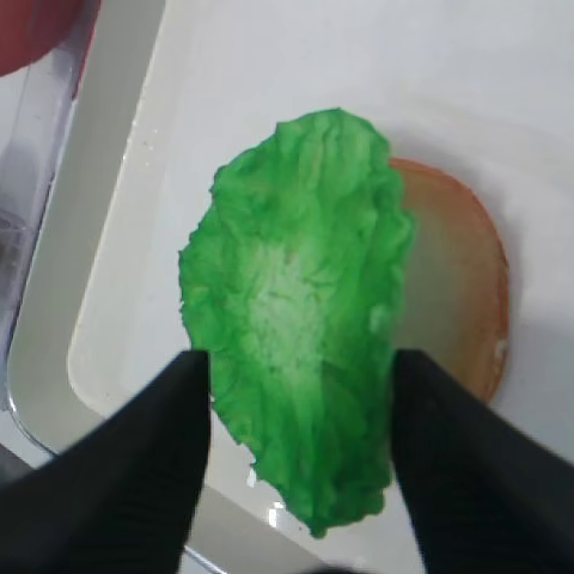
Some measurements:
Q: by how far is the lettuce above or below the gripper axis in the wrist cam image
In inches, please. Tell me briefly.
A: Shift 1.1 in up to line up.
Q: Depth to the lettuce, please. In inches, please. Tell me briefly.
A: Somewhere near 4.6 in.
